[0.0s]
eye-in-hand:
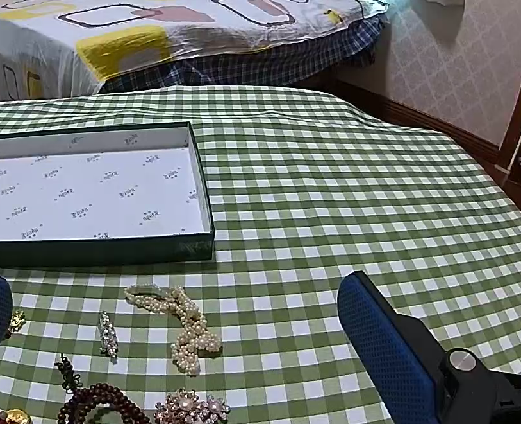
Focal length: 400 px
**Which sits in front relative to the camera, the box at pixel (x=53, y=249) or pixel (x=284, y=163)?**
the box at pixel (x=53, y=249)

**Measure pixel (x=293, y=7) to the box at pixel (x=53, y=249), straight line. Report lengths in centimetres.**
~124.1 centimetres

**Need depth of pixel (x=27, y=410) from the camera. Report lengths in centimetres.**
~22.2 centimetres

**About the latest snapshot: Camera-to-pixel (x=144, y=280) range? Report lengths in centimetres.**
~33.6 centimetres

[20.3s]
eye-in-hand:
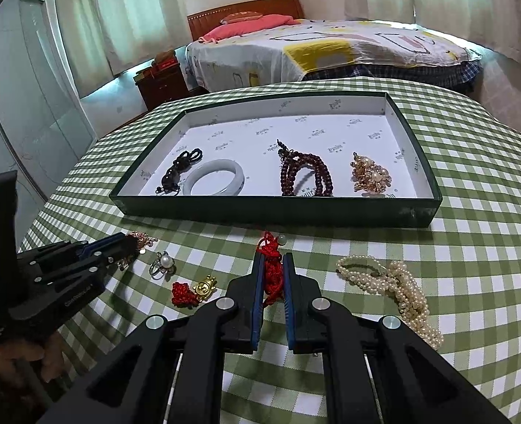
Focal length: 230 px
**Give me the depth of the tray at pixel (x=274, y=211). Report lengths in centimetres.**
~17.4 centimetres

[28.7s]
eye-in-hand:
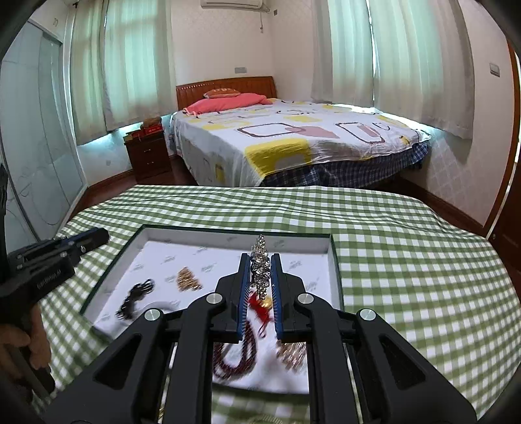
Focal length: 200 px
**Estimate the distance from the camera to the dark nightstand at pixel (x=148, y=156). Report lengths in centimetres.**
~186.9 centimetres

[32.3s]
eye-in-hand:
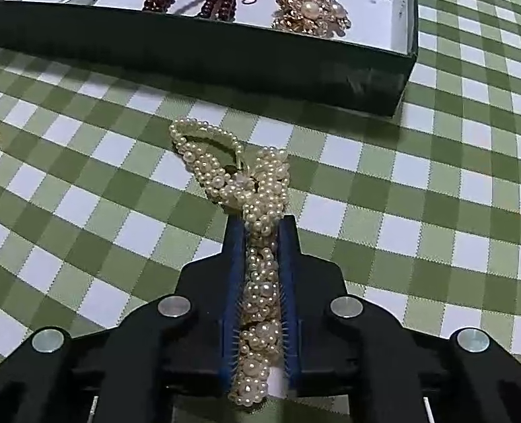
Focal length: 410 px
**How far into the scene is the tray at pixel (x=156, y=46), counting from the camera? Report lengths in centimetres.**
~15.9 centimetres

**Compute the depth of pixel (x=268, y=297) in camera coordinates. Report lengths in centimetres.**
~11.8 centimetres

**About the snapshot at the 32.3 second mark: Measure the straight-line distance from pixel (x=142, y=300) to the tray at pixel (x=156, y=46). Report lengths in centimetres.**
~10.4 centimetres

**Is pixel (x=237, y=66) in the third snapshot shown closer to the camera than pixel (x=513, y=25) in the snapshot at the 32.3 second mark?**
no

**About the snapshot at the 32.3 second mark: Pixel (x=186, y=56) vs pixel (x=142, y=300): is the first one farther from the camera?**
yes

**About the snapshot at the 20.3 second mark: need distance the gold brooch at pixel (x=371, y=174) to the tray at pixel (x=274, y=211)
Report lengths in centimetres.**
~9.2 centimetres

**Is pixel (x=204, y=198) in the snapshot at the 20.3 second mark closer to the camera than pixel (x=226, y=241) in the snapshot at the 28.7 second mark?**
yes

